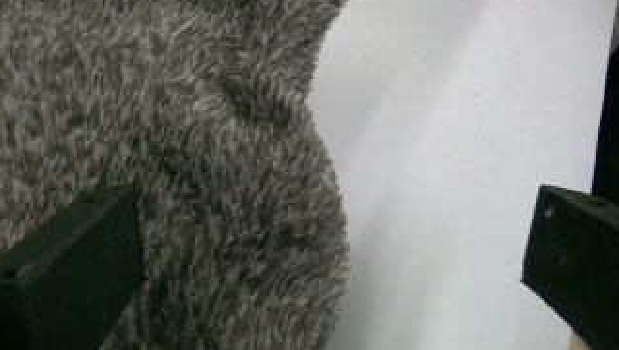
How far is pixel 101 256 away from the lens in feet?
0.228

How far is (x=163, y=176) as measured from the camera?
0.106m

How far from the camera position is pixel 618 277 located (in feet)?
0.242

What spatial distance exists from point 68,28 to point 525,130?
0.206 metres

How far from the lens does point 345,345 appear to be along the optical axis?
0.501ft

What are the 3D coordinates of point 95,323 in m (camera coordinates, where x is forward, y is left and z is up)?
(0.069, 0.036, -0.025)

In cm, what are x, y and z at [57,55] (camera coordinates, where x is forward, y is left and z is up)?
(11.7, 7.2, 3.4)

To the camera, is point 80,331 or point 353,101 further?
point 353,101

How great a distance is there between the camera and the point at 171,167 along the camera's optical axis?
0.106 metres

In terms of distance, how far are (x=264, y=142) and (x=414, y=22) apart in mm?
169

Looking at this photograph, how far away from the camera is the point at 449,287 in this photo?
171 millimetres

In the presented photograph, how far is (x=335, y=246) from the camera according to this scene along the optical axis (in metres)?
0.112

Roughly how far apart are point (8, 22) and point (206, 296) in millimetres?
105

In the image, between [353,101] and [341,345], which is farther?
[353,101]

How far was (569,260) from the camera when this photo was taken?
0.272 ft

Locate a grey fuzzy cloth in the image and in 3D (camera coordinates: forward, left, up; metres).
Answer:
[138,144], at (0.108, 0.045, 0.008)

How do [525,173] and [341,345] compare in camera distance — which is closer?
[341,345]

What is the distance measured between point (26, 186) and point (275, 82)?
2.78 inches
